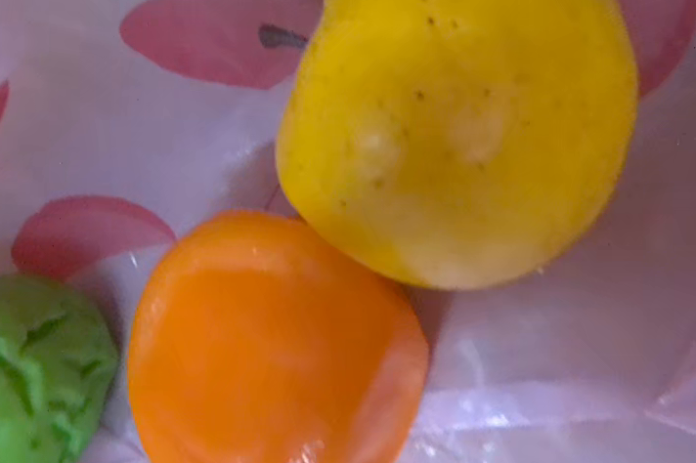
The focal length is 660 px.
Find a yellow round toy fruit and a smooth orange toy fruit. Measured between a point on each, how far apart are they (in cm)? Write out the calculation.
Yellow round toy fruit: at (462, 99), depth: about 11.2 cm
Smooth orange toy fruit: at (274, 348), depth: about 14.7 cm
Offset in the image plane: about 6.1 cm
Depth offset = 14.7 - 11.2 = 3.5 cm
Total distance = sqrt(offset in the image plane^2 + depth offset^2) = sqrt(6.1^2 + 3.5^2) = 7.0 cm
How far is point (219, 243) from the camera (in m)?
0.155
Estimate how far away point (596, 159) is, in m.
0.118
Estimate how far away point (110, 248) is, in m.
0.224
